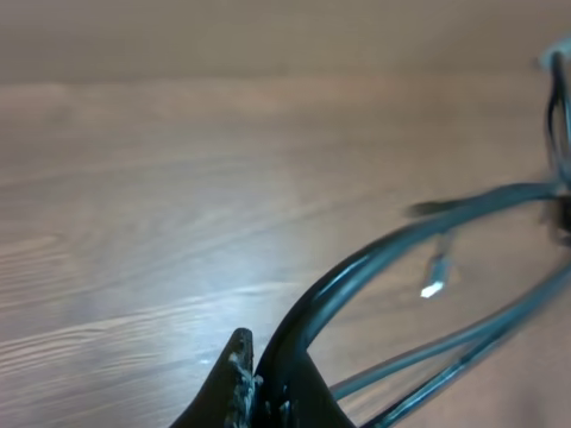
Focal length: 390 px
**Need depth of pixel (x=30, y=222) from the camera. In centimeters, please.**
49.2

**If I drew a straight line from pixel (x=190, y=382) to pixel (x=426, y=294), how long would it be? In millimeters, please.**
382

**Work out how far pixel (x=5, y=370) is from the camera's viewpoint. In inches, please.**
16.6

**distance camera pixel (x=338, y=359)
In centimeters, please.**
54.0

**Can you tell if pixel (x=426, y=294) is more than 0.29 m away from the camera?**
yes

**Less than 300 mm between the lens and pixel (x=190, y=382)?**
no

